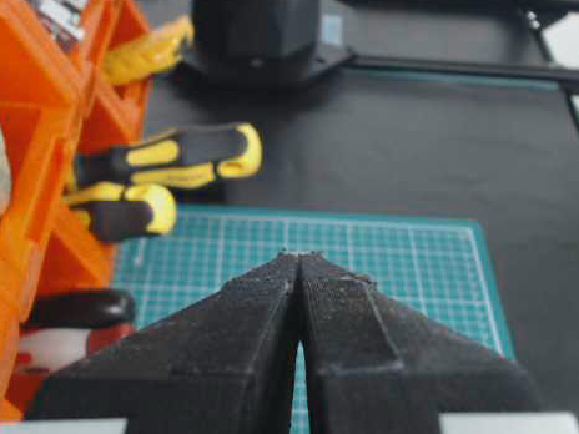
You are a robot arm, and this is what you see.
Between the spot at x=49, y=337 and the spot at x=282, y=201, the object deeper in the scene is the spot at x=282, y=201.
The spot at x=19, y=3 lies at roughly 27.6 cm from the camera.
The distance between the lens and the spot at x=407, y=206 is 63.5 cm.
